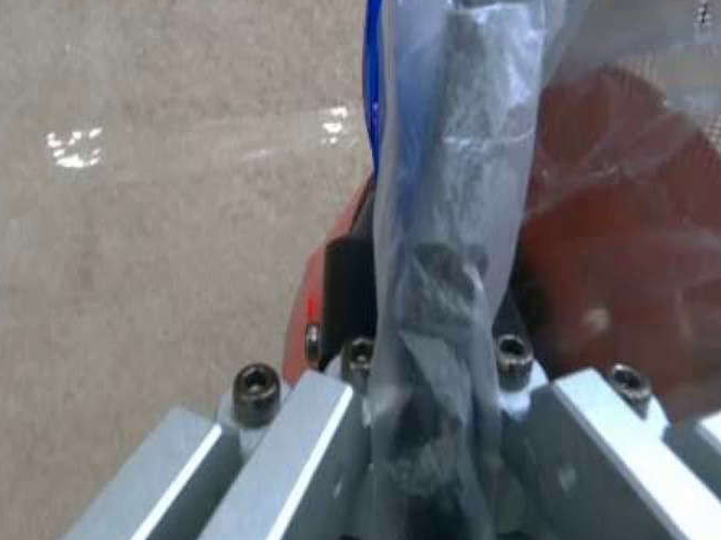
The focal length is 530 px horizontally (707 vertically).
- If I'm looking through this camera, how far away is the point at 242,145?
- Looks like 492 millimetres.
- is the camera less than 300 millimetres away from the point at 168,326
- No.
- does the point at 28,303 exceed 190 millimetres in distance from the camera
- Yes.
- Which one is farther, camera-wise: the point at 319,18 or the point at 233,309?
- That's the point at 319,18.
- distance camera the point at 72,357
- 406 millimetres from the camera.
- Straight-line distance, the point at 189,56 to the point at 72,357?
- Around 233 millimetres.
